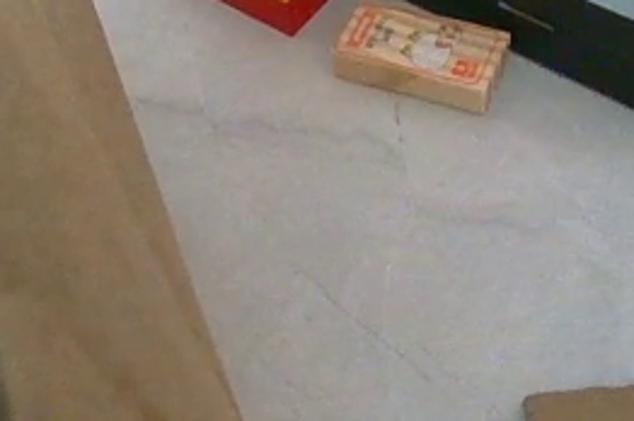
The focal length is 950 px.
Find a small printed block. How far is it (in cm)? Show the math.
Pixel: (422, 52)
Opposite edges: (339, 34), (496, 74)
Size in pixels = √((496 - 339)² + (74 - 34)²) = 162 px
Actual size ≈ 6.0 cm
Depth = focal length · actual size / size in pixels = 950 · 6.0 / 162 = 35.2 cm
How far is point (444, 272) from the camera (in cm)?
31.6
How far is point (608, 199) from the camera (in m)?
0.318
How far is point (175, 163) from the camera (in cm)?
35.9
